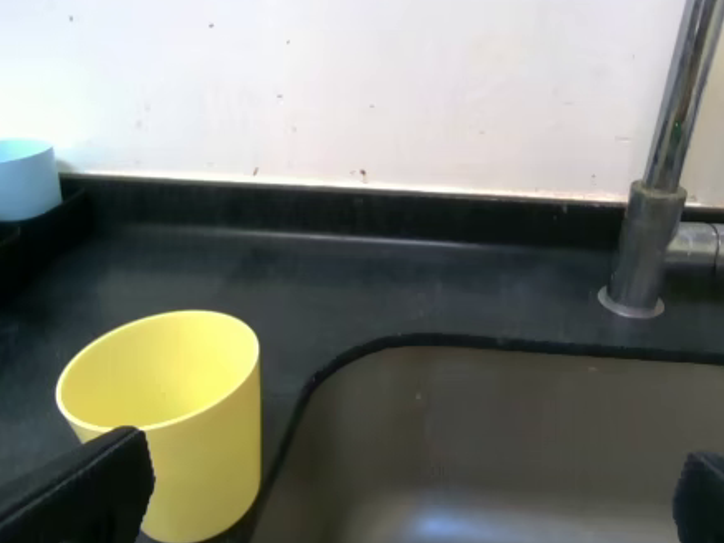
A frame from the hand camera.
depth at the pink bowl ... not in view
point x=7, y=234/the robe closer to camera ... no robe in this image
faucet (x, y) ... x=665, y=172
